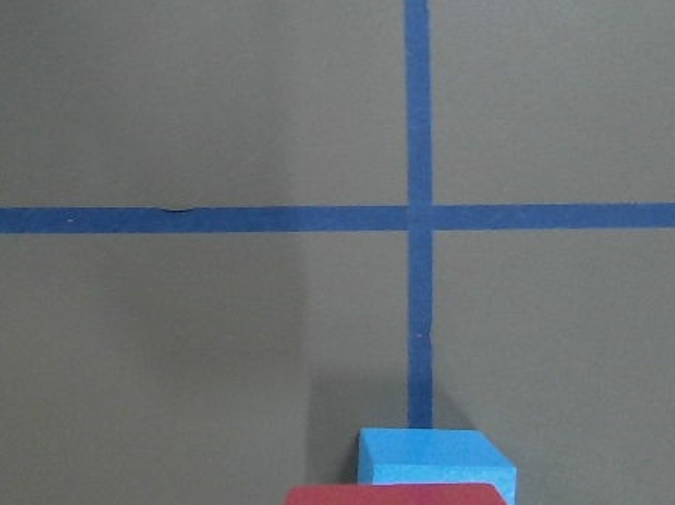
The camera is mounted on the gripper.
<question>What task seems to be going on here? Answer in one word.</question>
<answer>Stacking</answer>
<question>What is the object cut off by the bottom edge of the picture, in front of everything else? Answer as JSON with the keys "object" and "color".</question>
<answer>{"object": "block", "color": "red"}</answer>
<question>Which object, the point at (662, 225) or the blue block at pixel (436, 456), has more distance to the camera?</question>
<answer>point at (662, 225)</answer>
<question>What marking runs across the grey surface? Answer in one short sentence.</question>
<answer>Strips of blue tape form a cross on the grey surface.</answer>
